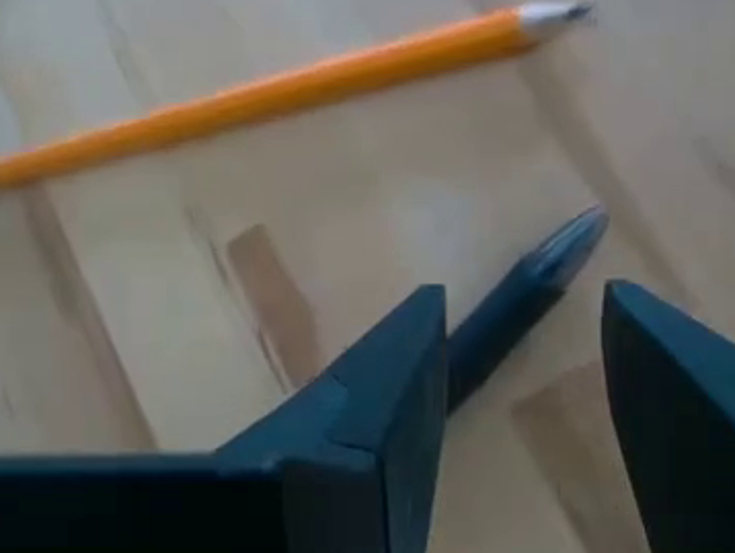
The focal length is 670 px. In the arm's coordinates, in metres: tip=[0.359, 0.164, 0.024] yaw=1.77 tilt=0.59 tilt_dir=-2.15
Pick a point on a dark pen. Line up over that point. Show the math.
Dark pen: at (532, 284)
Spot straight below the gripper: (551, 299)
Error right in the image ≈ -0.004 m
Error up in the image ≈ 0.002 m
Image right, in the arm's axes = (cos(yaw), sin(yaw)) = (cos(1.77), sin(1.77)) = (-0.198, 0.980)
Image up, in the arm's axes = (-sin(yaw), cos(yaw)) = (-0.980, -0.198)
Move = error right × image right + error up × image up = -0.004 × (-0.198, 0.980) + 0.002 × (-0.980, -0.198) = (-0.001, -0.004) m
Goal = tip + move = (0.359, 0.164) + (-0.001, -0.004) = (0.358, 0.160) m
Length of the move = √((-0.001)² + (-0.004)²) = 0.004 m
Lined up to begin with (within 0.02 m)? 0.004 < 0.02, so yes
